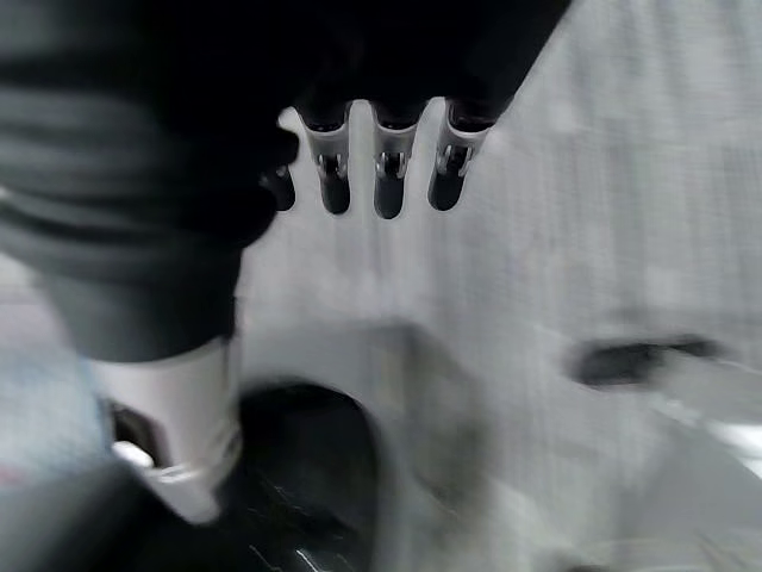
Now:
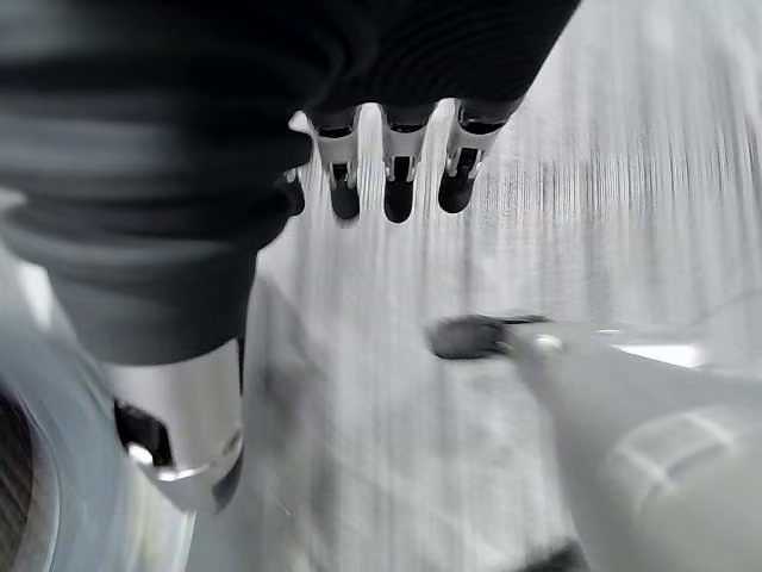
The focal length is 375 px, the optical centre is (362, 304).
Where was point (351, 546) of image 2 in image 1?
[517, 536]
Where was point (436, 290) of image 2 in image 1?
[576, 303]
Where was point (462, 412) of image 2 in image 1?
[618, 423]
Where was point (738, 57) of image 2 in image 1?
out of view
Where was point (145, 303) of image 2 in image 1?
on the gripper
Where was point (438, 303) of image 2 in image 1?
[580, 316]
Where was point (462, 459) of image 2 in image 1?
[622, 466]
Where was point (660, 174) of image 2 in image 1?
out of view
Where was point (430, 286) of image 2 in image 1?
[568, 300]
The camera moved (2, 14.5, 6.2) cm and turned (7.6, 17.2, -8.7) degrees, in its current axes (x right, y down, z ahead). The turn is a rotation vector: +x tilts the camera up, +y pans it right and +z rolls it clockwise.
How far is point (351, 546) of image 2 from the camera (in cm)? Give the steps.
Same point in image 1: (517, 536)
Lens distortion: small
With the camera's turn undone = (517, 536) rotated by (-7.6, -17.2, 8.7) degrees = (365, 607)
Disparity in y = 607 - 546 = 61 px
Pixels from centre = 607 - 304 = 303 px
Depth = (focal length * move down - pixels from centre * move ahead) / disparity = (375 * 14.5 - 303 * 6.2) / 61 = (5437.5 - 1878.6) / 61 = 3558.9 / 61 = 58.3 cm
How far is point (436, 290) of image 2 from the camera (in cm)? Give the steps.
Same point in image 1: (576, 303)
Lens distortion: small
With the camera's turn undone = (576, 303) rotated by (-7.6, -17.2, 8.7) degrees = (442, 372)
Disparity in y = 372 - 290 = 82 px
Pixels from centre = 372 - 304 = 68 px
Depth = (focal length * move down - pixels from centre * move ahead) / disparity = (375 * 14.5 - 68 * 6.2) / 82 = (5437.5 - 421.6) / 82 = 5015.9 / 82 = 61.2 cm
